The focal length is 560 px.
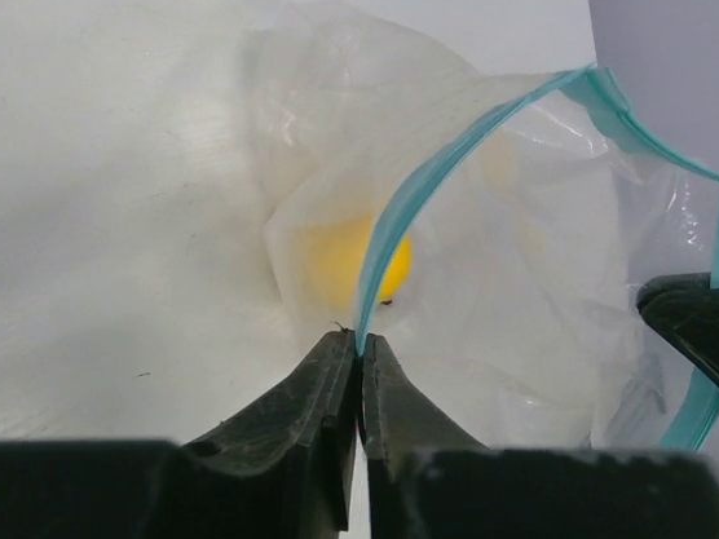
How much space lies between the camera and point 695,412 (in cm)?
21.7

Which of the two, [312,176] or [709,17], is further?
[709,17]

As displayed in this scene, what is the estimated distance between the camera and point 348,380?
108 millimetres

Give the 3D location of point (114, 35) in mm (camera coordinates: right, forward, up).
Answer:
(-116, 271, 111)

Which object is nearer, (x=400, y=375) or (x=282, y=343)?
(x=400, y=375)

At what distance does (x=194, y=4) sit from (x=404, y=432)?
0.29 meters

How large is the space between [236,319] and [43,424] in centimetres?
10.5

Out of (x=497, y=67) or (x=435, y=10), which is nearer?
(x=435, y=10)

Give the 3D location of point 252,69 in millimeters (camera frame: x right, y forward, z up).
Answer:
(-61, 323, 114)

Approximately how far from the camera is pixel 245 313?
0.32 m

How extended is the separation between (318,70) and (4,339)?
231mm

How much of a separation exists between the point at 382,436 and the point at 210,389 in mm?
242

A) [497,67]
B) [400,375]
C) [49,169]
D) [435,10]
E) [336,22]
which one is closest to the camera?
[400,375]

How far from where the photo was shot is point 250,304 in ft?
1.05

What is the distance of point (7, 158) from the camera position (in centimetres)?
24.0

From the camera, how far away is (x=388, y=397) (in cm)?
9.5

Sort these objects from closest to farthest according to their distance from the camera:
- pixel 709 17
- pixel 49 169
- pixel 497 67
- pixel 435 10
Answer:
pixel 49 169, pixel 435 10, pixel 497 67, pixel 709 17

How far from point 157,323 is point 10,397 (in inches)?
2.73

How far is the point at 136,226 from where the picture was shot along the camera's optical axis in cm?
27.7

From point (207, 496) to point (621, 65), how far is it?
0.73 metres

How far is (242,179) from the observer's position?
318mm

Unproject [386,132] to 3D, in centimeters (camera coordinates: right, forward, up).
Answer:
(1.9, 38.8, 9.4)

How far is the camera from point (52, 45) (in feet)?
0.83
